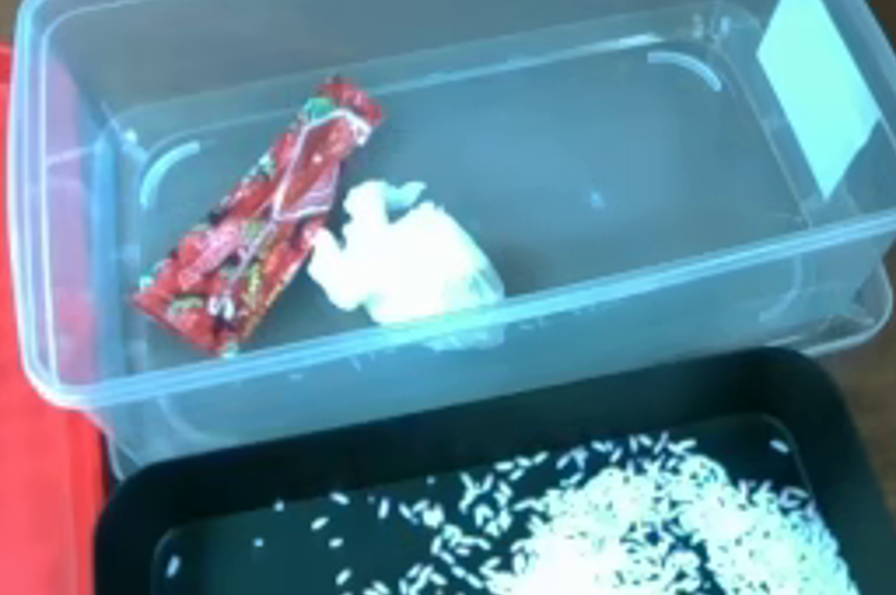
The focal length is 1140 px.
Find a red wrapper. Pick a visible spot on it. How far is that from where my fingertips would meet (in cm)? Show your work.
Where the fingertips would meet: at (494, 574), depth ≈ 9.5 cm
Red wrapper: at (208, 295), depth ≈ 45.5 cm
Forward = object depth - fingertip depth = 45.5 - 9.5 = 36.0 cm
Right of the fingertips ≈ -11.5 cm
Down from the fingertips ≈ 2.1 cm
Straight-line distance = sqrt(forward^2 + right^2 + down^2) = sqrt(36.0^2 + (-11.5)^2 + 2.1^2) = 37.9 cm
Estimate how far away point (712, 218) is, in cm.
49.1
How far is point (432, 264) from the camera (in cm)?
44.1
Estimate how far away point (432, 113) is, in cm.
52.1
